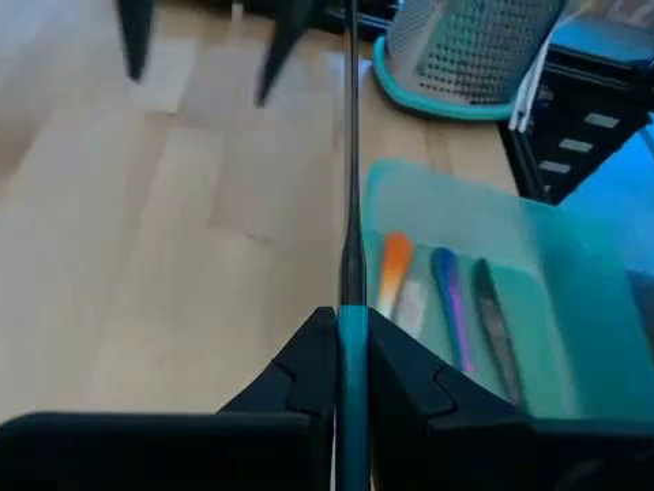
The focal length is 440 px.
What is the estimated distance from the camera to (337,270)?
13.07 inches

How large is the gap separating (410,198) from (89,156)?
9.79 inches

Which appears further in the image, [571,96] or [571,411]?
[571,96]

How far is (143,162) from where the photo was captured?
34.0 centimetres

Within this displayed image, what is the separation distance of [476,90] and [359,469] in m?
0.45

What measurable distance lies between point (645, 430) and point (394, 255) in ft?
1.04

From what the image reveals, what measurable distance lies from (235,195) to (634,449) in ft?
1.08

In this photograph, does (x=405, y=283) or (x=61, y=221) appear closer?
(x=61, y=221)

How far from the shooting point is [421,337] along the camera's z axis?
31.8 centimetres

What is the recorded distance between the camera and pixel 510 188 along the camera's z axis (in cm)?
44.2

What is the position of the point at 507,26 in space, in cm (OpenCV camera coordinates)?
(16.4, -20.0, 41.2)

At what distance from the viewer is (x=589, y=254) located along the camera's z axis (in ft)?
1.13

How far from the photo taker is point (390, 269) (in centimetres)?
34.4

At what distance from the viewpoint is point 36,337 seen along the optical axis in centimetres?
24.8

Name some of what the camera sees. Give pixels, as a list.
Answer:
- thin utensil (348, 295)

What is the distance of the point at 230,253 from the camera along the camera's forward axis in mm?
316

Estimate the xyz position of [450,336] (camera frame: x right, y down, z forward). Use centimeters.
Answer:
(8.9, 6.6, 32.5)

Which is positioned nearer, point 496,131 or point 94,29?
point 94,29
